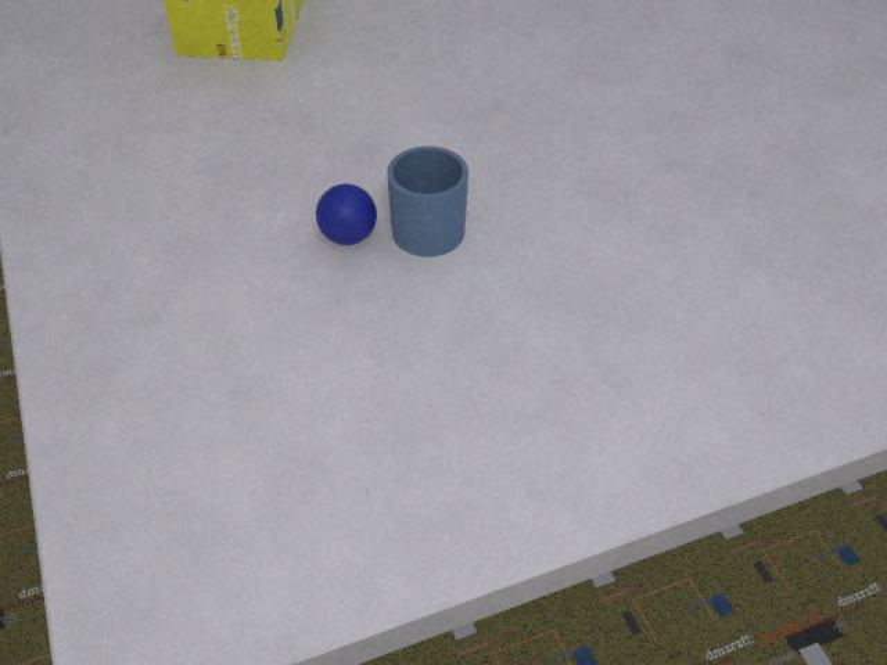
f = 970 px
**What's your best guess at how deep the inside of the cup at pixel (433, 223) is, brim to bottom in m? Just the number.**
0.049

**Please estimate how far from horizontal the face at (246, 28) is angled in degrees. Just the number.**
90

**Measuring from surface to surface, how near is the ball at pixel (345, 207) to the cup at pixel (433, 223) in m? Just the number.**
0.009

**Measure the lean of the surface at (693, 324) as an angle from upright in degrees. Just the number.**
90

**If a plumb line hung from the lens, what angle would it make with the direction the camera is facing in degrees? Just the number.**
42

